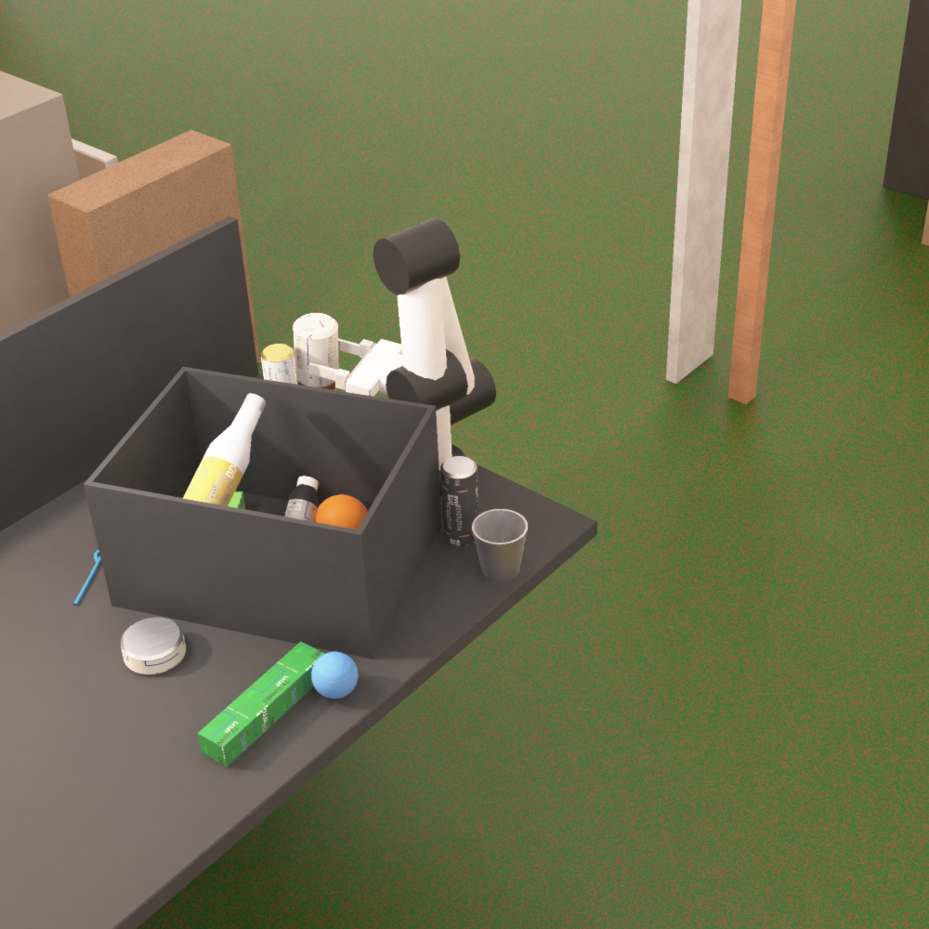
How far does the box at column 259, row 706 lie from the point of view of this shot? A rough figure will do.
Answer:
1.9 metres
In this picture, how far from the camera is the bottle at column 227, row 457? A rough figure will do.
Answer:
2.1 metres
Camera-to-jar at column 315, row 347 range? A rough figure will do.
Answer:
2.4 metres
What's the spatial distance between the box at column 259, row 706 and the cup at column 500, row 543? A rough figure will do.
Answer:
0.4 metres
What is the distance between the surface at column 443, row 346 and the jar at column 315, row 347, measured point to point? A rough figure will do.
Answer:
0.3 metres
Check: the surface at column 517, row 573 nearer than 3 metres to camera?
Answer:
yes
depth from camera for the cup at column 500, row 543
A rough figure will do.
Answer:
2.1 metres
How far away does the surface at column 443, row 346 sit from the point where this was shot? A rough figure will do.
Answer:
2.2 metres
